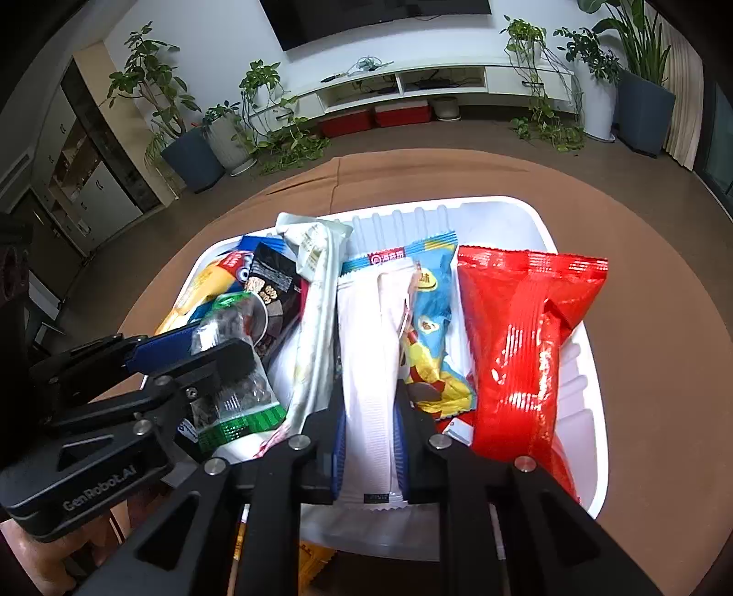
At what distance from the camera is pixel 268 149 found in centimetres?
167.3

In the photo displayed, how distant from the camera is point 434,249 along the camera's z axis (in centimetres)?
14.4

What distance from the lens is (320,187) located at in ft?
0.93

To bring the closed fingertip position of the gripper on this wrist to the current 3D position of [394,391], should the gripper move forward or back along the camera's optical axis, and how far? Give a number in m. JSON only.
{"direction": "back", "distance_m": 0.023}

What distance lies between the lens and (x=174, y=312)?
160 millimetres

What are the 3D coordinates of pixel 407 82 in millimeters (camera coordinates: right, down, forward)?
(240, -1428, 1257)

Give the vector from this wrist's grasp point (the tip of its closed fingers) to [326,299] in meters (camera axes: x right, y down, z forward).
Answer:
(-0.021, -0.045, 0.006)

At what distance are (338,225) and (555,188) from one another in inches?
7.78

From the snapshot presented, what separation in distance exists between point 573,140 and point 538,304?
5.546 feet

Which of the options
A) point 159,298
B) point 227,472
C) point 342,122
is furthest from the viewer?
point 342,122

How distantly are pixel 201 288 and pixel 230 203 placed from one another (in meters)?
1.70

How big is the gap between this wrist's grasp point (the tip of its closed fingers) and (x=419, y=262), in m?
0.07

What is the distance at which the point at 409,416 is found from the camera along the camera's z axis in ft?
0.29

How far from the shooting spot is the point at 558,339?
0.08 m

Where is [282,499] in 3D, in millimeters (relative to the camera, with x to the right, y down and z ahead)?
(-20, 42, 53)

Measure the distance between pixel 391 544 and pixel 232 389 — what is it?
0.333 feet

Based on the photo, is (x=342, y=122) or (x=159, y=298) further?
(x=342, y=122)

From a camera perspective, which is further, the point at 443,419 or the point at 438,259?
the point at 438,259

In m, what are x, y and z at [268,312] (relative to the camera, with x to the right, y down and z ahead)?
(-0.060, -0.003, 0.163)

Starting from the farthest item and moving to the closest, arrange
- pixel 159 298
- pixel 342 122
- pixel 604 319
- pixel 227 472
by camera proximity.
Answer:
pixel 342 122 > pixel 159 298 > pixel 604 319 > pixel 227 472

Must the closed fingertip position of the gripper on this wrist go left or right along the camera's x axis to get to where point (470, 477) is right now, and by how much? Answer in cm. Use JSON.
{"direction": "right", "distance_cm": 2.5}

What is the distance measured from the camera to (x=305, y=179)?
0.31 m

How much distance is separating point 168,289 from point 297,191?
19.5 cm

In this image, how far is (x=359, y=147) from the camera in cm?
143.2

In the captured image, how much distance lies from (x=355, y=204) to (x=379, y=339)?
0.17 metres

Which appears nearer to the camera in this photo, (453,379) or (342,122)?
(453,379)

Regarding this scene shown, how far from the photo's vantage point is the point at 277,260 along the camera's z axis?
17.4 centimetres
